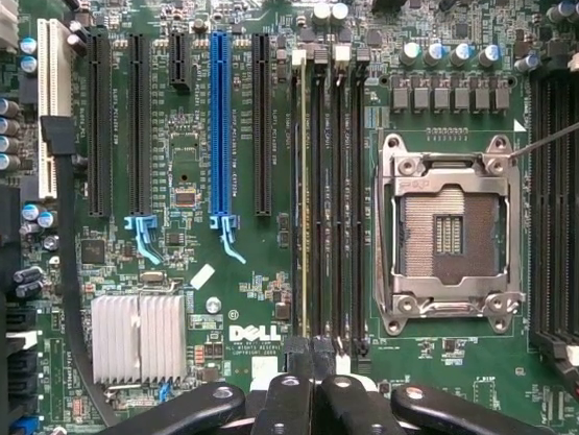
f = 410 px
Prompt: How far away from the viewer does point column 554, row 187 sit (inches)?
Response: Approximately 8.4 in

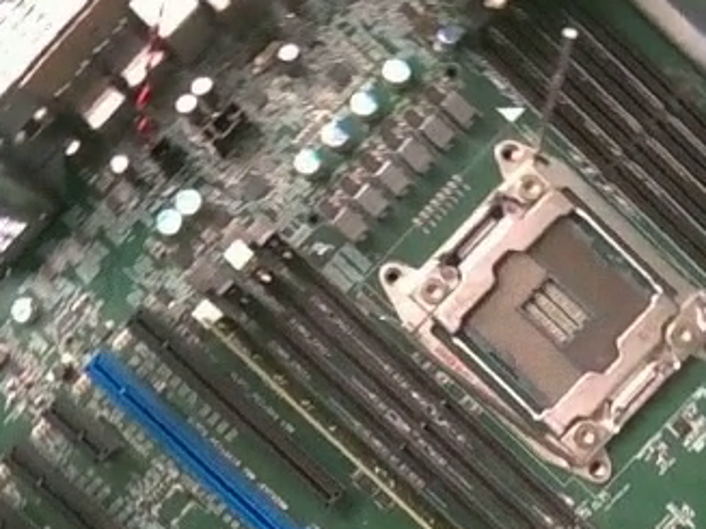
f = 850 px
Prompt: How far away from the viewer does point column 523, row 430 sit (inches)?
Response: Approximately 10.9 in

